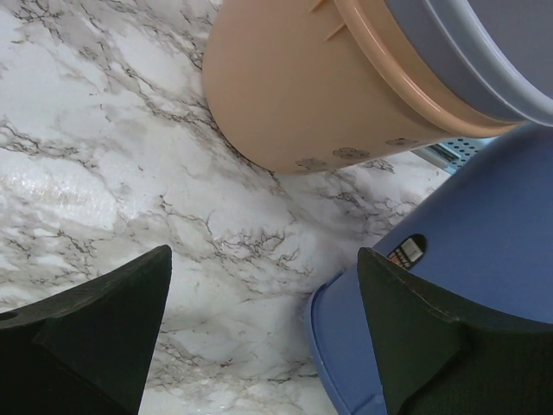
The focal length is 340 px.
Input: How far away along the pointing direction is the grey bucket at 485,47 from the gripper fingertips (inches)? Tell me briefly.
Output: That'd be 2.4 inches.
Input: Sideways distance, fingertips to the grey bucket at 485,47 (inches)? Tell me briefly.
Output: My estimate is 3.6 inches to the right.
